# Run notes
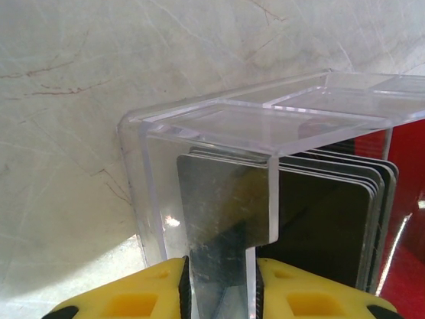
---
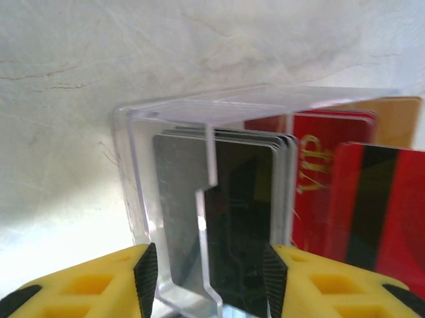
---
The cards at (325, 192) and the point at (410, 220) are 3.3 centimetres apart.
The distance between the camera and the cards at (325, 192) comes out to 11.8 centimetres.
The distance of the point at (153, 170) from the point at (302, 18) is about 13.1 centimetres.
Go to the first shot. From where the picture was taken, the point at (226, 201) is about 8.9 centimetres away.
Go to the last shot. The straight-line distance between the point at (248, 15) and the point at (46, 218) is 13.7 centimetres.
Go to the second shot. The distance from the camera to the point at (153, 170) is 12.8 centimetres.
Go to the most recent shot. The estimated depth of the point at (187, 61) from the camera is 12.3 centimetres.
